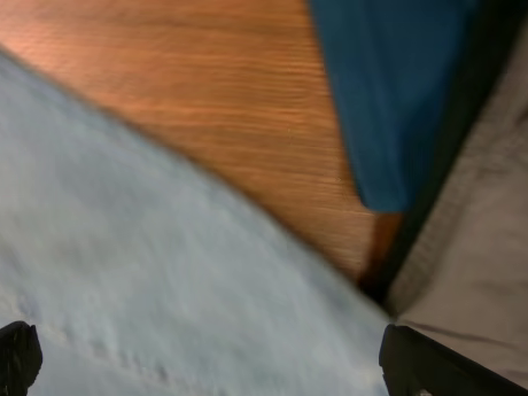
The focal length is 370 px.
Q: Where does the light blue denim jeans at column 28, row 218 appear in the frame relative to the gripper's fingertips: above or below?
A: above
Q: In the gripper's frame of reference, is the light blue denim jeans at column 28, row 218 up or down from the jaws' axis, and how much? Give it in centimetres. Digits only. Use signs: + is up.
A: -3.5
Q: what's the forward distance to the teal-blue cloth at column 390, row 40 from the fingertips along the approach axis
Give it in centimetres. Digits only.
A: 13.5
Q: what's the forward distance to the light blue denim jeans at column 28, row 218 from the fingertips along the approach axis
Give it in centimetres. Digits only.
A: 13.9
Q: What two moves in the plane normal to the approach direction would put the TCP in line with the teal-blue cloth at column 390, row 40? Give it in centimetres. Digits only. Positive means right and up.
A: +9.1, +6.9
